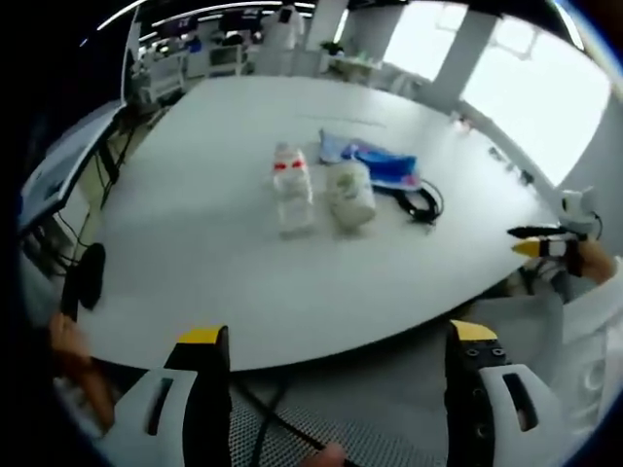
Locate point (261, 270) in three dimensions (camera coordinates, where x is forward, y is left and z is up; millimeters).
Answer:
(237, 84, -37)

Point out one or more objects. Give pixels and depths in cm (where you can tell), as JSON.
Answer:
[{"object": "coiled black cable", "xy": [421, 202]}, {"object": "large white oval table", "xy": [195, 282], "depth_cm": 20.5}, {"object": "pale crumpled plastic bottle", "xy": [294, 198], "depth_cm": 28.6}, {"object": "red label", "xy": [296, 165], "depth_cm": 27.3}]

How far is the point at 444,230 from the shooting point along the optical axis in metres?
0.363

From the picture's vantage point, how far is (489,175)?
0.672 metres

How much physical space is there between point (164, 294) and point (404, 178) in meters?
0.441

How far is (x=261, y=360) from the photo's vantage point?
179 mm

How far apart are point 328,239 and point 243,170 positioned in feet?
0.650

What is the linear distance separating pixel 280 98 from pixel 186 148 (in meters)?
0.394

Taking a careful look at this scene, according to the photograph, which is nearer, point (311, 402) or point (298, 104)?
point (311, 402)

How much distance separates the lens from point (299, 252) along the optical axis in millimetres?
264

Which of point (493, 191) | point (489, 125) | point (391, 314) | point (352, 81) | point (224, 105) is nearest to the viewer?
point (391, 314)

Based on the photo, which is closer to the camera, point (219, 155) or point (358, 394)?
point (358, 394)

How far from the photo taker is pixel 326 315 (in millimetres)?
225

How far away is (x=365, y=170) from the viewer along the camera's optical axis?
29.3 centimetres

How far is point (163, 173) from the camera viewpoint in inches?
11.14

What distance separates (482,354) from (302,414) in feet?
0.604

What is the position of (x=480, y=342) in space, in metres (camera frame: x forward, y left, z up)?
(0.070, -0.070, -0.049)

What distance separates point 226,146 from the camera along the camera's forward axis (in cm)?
35.9
